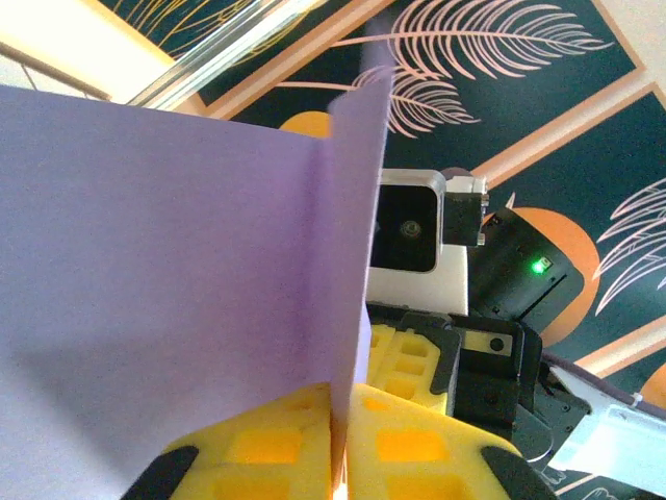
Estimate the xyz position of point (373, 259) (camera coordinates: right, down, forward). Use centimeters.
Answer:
(2.0, 0.4, 19.8)

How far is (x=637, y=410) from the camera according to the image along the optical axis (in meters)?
0.29

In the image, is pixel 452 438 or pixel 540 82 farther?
pixel 540 82

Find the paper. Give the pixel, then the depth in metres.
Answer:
(155,260), 0.144 metres

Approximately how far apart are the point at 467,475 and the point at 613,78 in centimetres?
78.4

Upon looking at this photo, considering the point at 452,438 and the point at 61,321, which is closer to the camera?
the point at 452,438

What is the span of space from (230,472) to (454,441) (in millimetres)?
35

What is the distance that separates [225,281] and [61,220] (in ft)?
0.19

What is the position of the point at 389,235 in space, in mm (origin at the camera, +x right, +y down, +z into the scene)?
(27, -8, 189)

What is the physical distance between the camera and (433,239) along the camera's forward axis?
0.18 metres

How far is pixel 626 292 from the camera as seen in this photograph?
0.67 m

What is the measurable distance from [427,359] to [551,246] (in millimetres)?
131

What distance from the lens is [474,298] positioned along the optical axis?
247 millimetres

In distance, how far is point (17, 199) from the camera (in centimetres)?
13.5

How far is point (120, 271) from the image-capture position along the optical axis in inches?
5.61

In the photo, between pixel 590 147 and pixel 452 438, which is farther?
pixel 590 147

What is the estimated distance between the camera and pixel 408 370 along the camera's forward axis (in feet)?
0.50

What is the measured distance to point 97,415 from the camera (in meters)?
0.14
